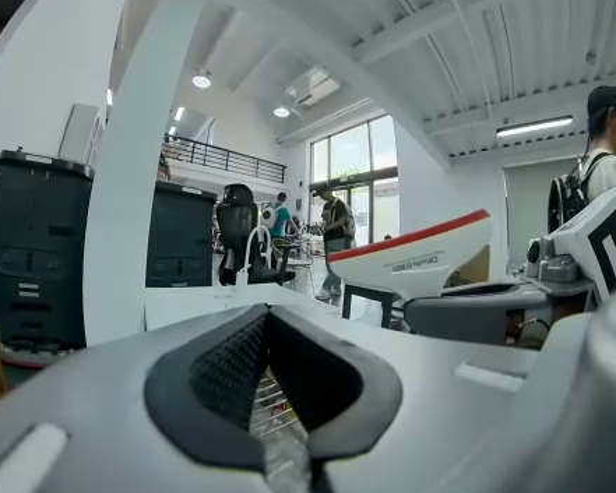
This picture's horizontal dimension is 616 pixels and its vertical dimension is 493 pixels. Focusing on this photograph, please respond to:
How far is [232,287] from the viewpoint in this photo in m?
1.024

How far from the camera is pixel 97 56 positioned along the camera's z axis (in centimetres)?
95.5

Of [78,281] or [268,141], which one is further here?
[268,141]

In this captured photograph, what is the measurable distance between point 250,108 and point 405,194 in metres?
5.679

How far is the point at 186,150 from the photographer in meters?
5.127

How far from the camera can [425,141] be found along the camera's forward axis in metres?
2.999

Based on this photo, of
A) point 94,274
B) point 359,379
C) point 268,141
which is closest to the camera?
point 359,379

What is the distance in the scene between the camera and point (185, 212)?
105.2 centimetres

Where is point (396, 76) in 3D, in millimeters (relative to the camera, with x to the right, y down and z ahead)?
(1083, -1836, 1857)

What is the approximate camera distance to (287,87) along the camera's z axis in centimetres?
539.1

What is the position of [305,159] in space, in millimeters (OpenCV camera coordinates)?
(-38, -3036, 7024)

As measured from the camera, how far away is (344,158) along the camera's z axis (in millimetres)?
6303

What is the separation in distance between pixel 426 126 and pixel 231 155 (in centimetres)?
556.6

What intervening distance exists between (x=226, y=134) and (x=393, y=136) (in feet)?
16.569

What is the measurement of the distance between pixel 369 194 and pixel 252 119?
4663 millimetres

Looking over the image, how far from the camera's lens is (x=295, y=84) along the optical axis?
4.979m

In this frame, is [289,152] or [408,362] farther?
[289,152]

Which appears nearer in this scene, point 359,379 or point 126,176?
point 359,379

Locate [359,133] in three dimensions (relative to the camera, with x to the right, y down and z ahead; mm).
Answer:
(1693, -3384, 5873)

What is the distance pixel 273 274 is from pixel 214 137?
19.298 feet

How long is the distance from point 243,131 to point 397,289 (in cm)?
741.3

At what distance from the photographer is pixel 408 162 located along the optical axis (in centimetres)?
480.4

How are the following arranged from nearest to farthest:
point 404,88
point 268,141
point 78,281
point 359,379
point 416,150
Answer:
point 359,379 → point 78,281 → point 404,88 → point 416,150 → point 268,141
